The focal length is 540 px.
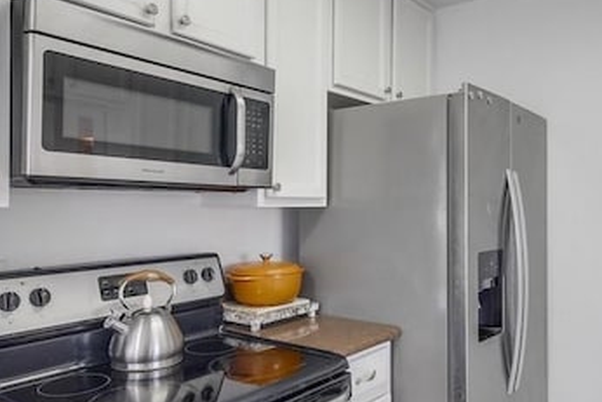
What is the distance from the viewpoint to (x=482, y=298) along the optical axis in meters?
1.94

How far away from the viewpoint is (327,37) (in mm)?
2073

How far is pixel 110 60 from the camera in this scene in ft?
4.43

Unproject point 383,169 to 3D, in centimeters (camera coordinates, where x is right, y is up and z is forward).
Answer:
(31, 11, 196)

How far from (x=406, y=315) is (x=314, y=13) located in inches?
45.8

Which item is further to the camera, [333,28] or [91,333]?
[333,28]

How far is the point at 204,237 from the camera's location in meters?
2.02

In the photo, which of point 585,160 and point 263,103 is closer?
point 263,103

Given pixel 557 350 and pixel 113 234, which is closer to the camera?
pixel 113 234

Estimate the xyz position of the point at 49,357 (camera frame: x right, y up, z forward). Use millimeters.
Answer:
(-661, -417, 1490)

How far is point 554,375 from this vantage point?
7.98 feet

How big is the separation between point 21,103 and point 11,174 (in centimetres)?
17

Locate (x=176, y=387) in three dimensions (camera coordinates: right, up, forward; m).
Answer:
(-0.31, -0.47, 1.39)

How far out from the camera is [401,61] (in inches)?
99.5

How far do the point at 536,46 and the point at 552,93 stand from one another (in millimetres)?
248

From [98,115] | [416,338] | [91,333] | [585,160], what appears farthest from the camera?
[585,160]

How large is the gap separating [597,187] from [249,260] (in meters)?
1.58

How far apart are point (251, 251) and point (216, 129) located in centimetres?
71

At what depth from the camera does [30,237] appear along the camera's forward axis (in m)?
1.57

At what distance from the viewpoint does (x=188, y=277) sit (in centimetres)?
187

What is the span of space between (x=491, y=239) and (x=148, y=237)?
3.97 feet

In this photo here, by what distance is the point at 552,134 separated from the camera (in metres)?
2.46

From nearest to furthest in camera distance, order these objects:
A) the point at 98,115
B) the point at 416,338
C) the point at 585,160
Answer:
1. the point at 98,115
2. the point at 416,338
3. the point at 585,160
